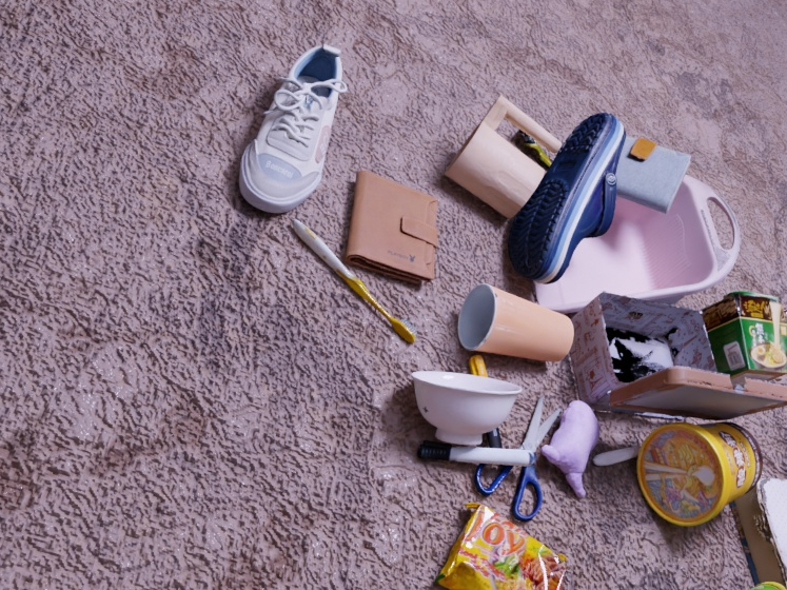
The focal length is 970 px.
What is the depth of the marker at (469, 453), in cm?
102.4
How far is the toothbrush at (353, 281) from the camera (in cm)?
107.8
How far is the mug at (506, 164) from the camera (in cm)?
124.5
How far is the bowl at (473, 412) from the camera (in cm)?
101.9
